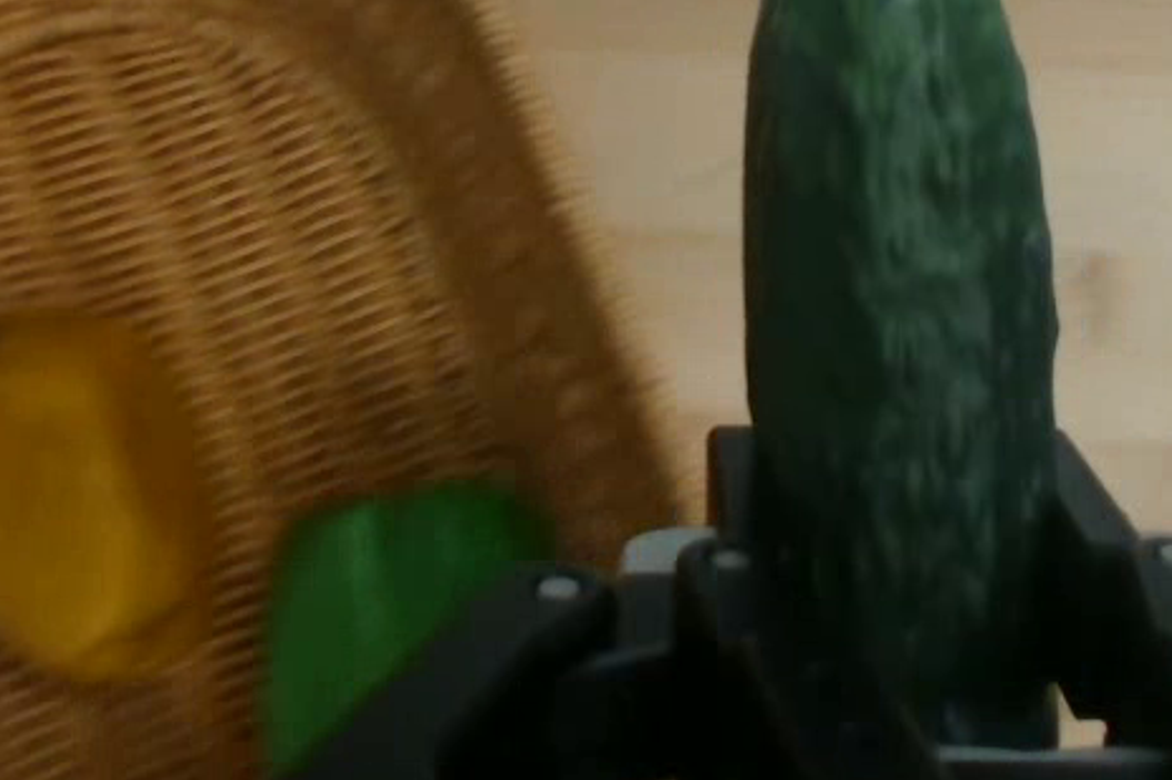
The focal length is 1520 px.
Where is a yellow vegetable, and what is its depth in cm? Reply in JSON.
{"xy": [61, 496], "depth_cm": 36.0}
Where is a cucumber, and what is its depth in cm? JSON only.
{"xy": [897, 236], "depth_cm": 14.5}
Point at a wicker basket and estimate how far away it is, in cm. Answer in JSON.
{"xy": [213, 97], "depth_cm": 40.5}
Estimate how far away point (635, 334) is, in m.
0.325
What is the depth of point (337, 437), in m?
0.392
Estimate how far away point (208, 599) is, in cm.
37.9
